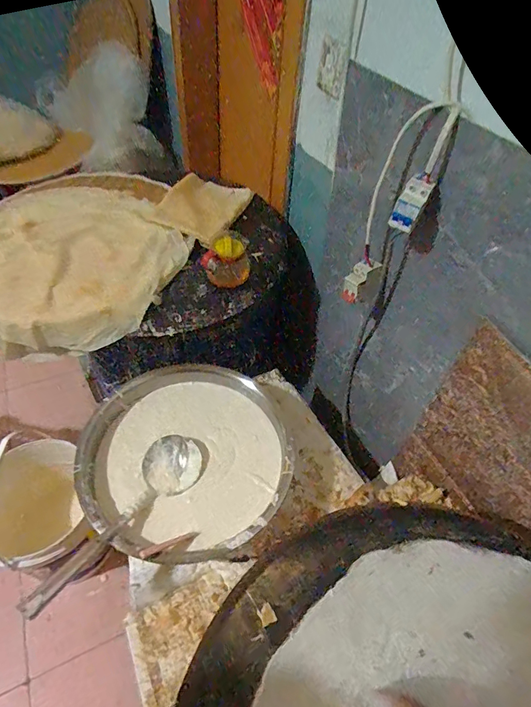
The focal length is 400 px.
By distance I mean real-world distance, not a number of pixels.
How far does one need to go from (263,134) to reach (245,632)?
1.083m

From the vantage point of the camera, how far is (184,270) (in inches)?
35.06

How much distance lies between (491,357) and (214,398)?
0.520 m

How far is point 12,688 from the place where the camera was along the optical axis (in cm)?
102.9

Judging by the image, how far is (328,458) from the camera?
893mm

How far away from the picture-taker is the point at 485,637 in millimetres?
432

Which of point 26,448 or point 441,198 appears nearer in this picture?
point 441,198

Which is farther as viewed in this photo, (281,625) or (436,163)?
(436,163)

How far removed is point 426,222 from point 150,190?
747 millimetres

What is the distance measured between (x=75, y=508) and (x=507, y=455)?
3.672ft

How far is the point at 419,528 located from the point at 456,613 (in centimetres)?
9.4

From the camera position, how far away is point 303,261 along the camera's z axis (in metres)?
1.003

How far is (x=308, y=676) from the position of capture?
399 mm

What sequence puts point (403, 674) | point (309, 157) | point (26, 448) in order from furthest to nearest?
point (26, 448) > point (309, 157) > point (403, 674)

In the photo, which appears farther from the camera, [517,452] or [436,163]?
[517,452]

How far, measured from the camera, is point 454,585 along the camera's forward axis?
1.514 feet

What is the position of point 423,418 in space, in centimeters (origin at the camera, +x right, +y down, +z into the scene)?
(32.5, 13.4, 83.2)

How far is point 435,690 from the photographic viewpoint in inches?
15.78

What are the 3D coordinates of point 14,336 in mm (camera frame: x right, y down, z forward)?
(-524, -36, 847)

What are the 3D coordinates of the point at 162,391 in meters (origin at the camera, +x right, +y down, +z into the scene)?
(-0.221, 0.082, 0.870)

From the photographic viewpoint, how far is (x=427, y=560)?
0.482 meters

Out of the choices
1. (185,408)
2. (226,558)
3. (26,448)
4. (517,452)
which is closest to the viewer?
(517,452)

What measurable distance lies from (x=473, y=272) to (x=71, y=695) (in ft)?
4.375
